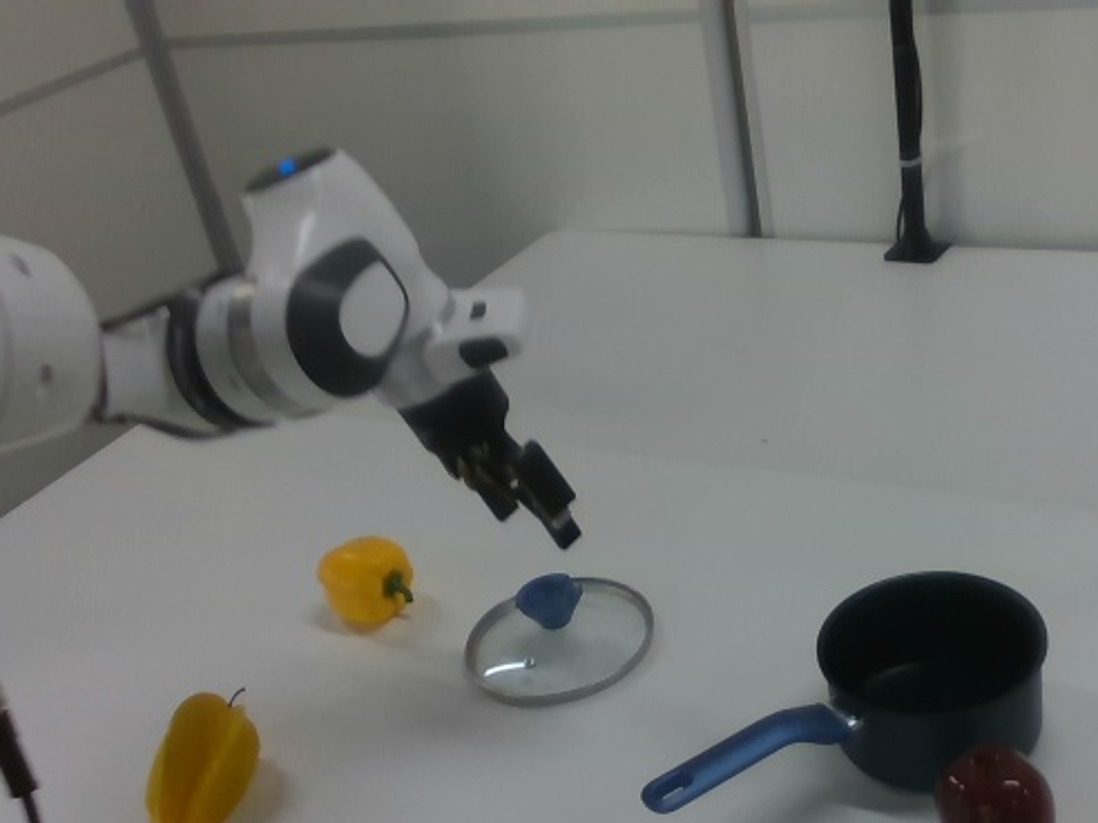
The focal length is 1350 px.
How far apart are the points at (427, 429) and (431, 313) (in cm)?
9.2
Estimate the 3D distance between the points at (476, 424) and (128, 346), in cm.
24.7
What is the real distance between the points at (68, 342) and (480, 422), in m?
0.372
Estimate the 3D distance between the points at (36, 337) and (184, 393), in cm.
23.5
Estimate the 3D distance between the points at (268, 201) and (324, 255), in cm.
5.3
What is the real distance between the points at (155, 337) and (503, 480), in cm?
27.1
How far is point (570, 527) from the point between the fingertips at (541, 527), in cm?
5.9
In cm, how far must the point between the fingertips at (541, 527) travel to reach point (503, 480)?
8.3
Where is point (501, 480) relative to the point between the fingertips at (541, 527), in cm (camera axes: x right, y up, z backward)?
-2.1, 3.5, 7.2
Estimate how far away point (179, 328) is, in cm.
86.9
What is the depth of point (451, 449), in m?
1.007
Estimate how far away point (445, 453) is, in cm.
101.2
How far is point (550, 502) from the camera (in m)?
1.025
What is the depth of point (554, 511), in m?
1.022
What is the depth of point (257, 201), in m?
0.875
